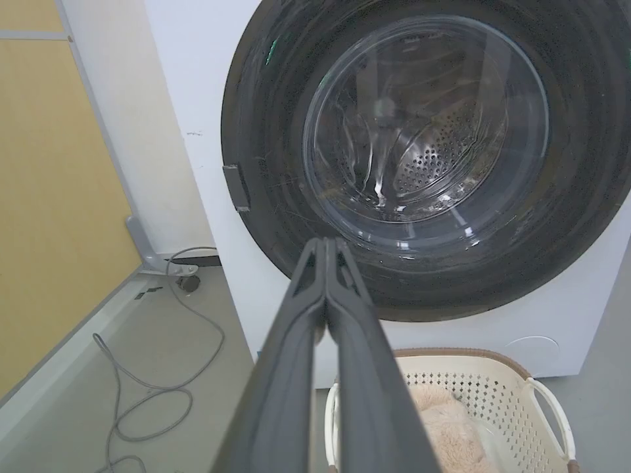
nearer the camera, the point at (381, 296) or the point at (397, 54) ... The point at (397, 54).
the point at (536, 409) observed depth ... 43.1cm.
nearer of the point at (530, 163) and the point at (605, 43) ... The point at (605, 43).
d(the point at (530, 163), the point at (137, 401)) ... 88.7cm.
estimated depth of the point at (480, 259) ... 44.0cm.
spatial distance the point at (536, 409) to the point at (397, 54) ... 51.0cm.
